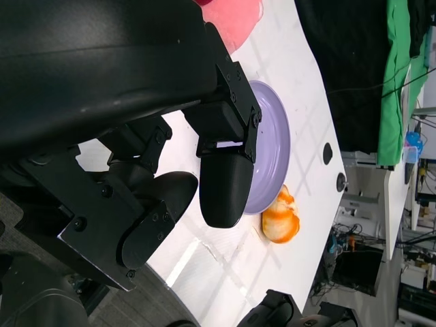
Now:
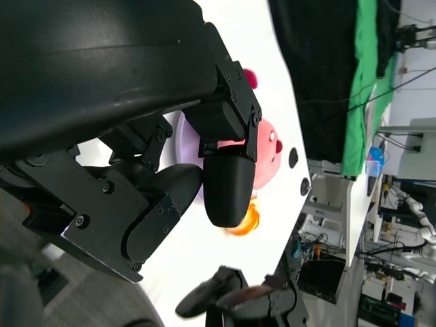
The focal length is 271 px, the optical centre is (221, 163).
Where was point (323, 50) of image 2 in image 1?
[351, 35]
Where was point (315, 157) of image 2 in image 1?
[346, 149]
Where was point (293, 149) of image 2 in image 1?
[327, 144]
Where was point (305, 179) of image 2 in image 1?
[341, 174]
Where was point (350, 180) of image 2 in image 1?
[387, 170]
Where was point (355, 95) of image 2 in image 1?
[390, 80]
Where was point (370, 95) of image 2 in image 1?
[405, 77]
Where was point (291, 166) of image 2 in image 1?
[326, 162]
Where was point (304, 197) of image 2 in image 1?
[340, 193]
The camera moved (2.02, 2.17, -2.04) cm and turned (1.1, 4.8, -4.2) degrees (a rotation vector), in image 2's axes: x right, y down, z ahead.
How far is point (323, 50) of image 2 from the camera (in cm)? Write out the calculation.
In image 1: (351, 35)
Lens distortion: small
With the camera's turn undone = (351, 35) rotated by (-1.1, -4.8, 4.2) degrees = (331, 54)
Shift in x = 331 − 323 = 8 px, too small to triangulate
Depth by eye ≈ 84.1 cm
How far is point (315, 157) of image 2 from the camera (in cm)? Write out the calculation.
In image 1: (346, 149)
Lens distortion: small
With the camera's turn undone = (346, 149) rotated by (-1.1, -4.8, 4.2) degrees = (320, 163)
Shift in y = 163 − 157 = 6 px, too small to triangulate
Depth by eye ≈ 109.9 cm
